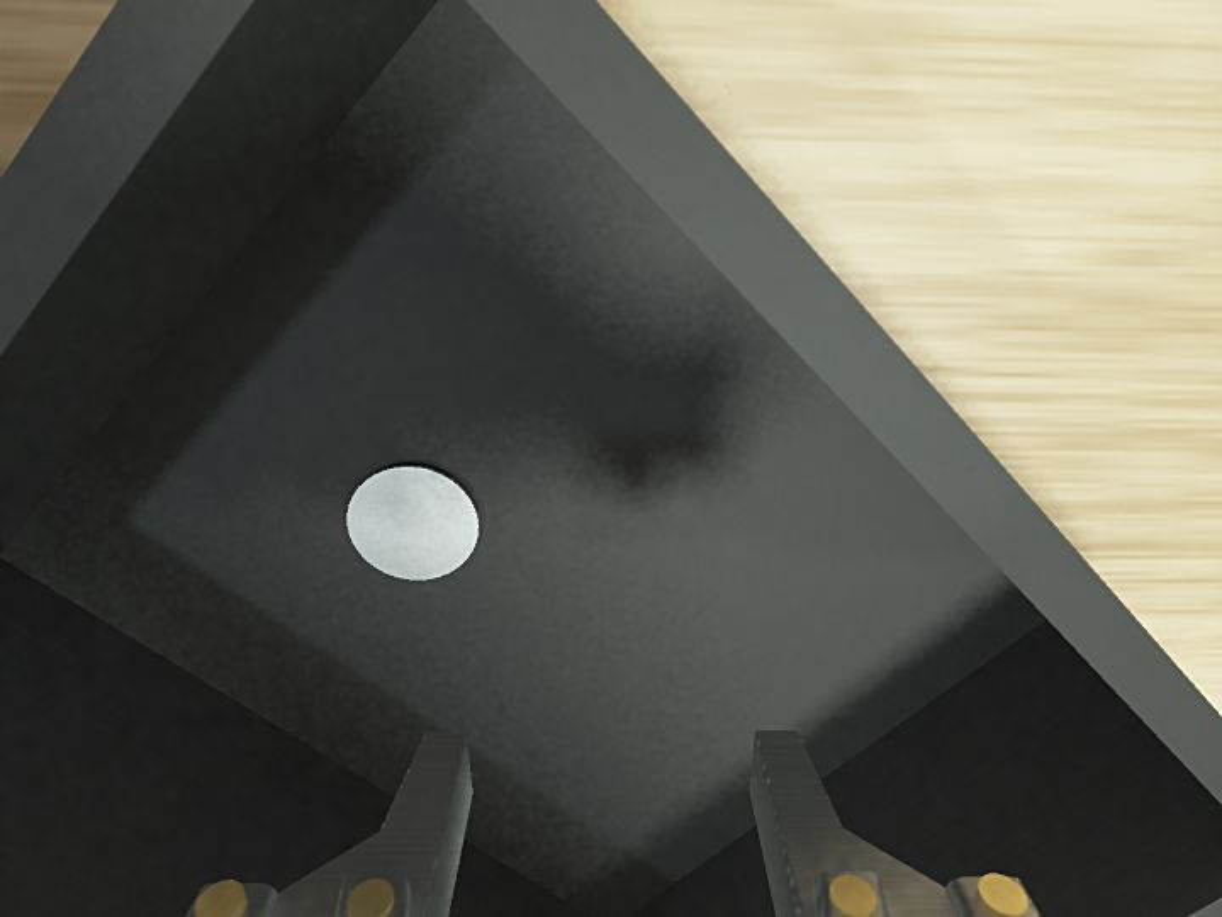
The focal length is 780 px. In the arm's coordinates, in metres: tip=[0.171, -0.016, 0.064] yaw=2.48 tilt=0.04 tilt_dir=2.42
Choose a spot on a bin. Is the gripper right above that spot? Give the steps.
Bin: pixel (613, 461)
Where the gripper would land: (597, 544)
Offset right in the picture ≈ 0.004 m
Offset up in the picture ≈ 0.018 m
Picture right, in the arm's axes = (cos(yaw), sin(yaw)) = (cos(2.48), sin(2.48)) = (-0.789, 0.614)
Picture up, in the arm's axes = (-sin(yaw), cos(yaw)) = (-0.614, -0.789)
Move = offset right × picture right + offset up × picture up = 0.004 × (-0.789, 0.614) + 0.018 × (-0.614, -0.789) = (-0.014, -0.012) m
New position = tip + move = (0.171, -0.016) + (-0.014, -0.012) = (0.157, -0.028) m
Length of the move = √((-0.014)² + (-0.012)²) = 0.018 m
Lined up (within 0.02 m)? 0.018 < 0.02, so yes
